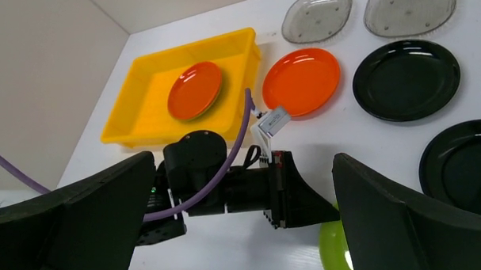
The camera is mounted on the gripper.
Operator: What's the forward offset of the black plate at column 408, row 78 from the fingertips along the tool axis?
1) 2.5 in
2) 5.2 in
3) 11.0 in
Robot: 3
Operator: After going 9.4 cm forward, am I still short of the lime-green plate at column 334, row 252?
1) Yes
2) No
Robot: 2
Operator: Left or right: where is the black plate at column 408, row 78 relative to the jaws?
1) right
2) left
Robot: 1
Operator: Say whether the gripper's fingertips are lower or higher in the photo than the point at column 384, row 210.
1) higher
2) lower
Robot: 1
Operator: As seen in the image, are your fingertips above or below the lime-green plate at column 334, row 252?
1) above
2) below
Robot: 1
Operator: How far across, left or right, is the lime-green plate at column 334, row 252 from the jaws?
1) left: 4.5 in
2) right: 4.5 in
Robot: 2
